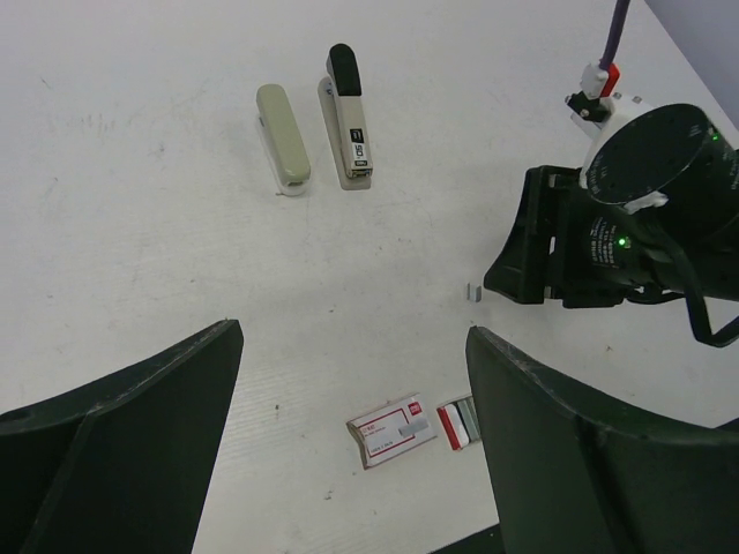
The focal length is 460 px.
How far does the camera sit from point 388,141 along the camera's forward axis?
51.3 cm

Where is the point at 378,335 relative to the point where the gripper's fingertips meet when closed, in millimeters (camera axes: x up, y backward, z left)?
(-32, -269, -15)

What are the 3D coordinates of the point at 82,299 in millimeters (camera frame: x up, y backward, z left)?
(-14, -370, 234)

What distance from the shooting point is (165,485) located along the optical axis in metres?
0.097

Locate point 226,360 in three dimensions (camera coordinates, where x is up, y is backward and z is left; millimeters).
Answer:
(-24, -136, 42)

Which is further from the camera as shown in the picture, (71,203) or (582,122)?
(71,203)

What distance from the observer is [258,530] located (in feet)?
1.100

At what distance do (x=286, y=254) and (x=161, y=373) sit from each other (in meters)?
0.337

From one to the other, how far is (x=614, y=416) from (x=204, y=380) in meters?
0.094

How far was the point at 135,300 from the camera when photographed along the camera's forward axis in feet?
1.247

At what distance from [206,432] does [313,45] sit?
53.7 cm

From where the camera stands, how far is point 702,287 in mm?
238

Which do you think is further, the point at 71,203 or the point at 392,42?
the point at 392,42

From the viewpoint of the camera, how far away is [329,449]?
370mm

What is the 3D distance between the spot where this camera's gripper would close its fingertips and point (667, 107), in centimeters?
18.1

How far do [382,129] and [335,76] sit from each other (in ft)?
0.276

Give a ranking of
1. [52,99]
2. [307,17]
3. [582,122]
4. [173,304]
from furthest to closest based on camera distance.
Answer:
[307,17] → [52,99] → [173,304] → [582,122]

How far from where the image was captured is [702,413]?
0.467 m

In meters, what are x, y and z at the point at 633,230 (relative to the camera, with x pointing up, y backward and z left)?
(0.027, -0.230, -0.136)

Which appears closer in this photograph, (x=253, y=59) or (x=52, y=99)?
(x=52, y=99)

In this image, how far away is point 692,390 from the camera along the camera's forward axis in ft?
1.562

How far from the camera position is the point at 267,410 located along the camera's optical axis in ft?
1.215

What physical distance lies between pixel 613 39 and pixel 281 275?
12.10 inches

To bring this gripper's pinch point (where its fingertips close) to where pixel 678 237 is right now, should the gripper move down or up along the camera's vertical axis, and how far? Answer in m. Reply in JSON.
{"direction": "up", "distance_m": 0.039}

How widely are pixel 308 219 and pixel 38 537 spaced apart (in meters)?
0.398

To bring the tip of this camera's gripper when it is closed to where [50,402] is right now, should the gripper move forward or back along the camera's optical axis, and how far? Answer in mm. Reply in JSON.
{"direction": "back", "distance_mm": 67}

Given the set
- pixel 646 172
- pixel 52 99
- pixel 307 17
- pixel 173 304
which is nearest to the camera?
pixel 646 172
